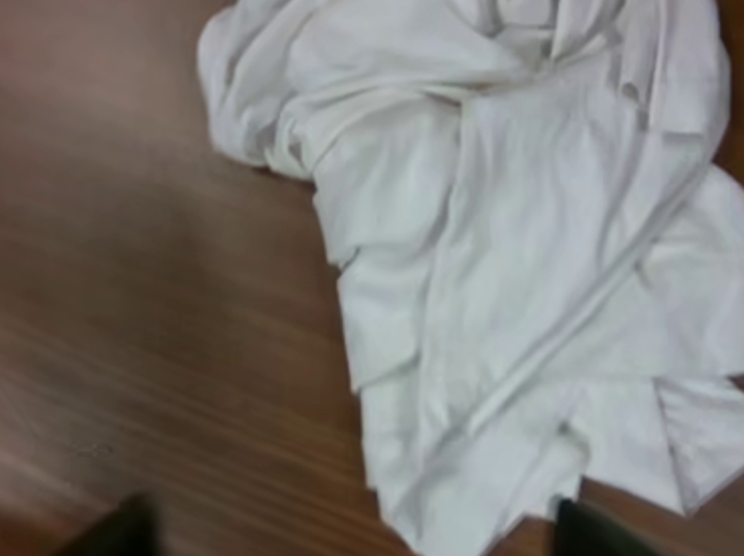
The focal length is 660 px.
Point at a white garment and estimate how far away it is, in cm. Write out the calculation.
Location: (460, 69)
Opposite edges: (339, 292), (724, 125)
Size in pixels = √((724 - 339)² + (292 - 125)²) = 420 px
True size ≈ 20.8 cm
Distance = focal length × true size / size in pixels = 660 × 20.8 / 420 = 32.7 cm
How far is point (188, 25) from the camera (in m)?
0.386
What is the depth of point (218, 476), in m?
0.384
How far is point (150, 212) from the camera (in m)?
0.389
